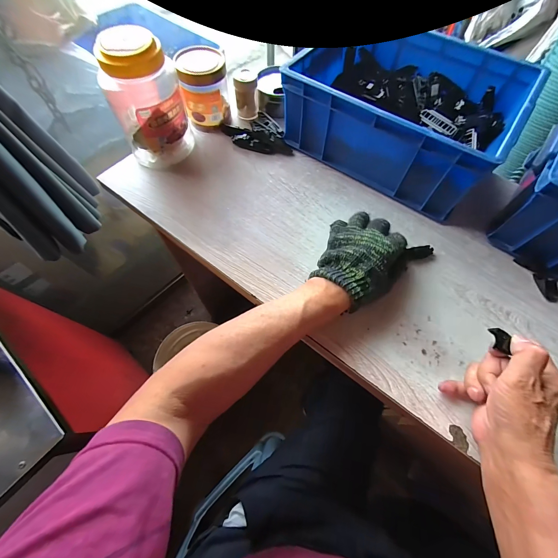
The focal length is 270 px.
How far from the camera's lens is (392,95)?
1.599 feet

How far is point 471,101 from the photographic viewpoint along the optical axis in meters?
0.481

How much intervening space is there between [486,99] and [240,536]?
2.599 ft

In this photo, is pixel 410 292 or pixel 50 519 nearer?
pixel 50 519

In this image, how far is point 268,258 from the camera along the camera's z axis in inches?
16.27

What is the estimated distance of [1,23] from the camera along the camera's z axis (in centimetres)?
57.0

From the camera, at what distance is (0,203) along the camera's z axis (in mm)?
396

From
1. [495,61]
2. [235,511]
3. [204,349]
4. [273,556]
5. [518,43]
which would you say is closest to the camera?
[204,349]

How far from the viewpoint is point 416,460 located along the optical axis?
0.891m

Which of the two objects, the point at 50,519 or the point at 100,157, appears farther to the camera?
the point at 100,157

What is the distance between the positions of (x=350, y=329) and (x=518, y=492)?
0.208m

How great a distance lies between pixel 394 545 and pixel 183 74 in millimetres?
765

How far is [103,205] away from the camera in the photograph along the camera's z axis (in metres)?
1.056

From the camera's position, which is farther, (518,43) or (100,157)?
(518,43)

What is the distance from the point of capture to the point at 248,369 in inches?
11.42

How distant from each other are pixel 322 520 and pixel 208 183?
22.48 inches

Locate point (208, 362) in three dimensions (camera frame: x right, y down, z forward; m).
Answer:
(-0.071, 0.084, 0.271)

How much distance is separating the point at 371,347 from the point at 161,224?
0.368 metres

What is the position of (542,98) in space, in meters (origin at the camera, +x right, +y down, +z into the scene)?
(1.020, -0.701, 1.043)

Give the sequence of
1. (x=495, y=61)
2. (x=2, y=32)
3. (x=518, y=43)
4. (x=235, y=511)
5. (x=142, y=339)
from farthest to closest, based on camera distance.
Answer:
(x=518, y=43), (x=142, y=339), (x=2, y=32), (x=495, y=61), (x=235, y=511)

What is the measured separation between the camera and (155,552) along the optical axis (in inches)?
7.03

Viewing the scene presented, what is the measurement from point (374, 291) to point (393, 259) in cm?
5.2

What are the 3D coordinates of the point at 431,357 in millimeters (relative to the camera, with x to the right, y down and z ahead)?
(198, 102, 349)
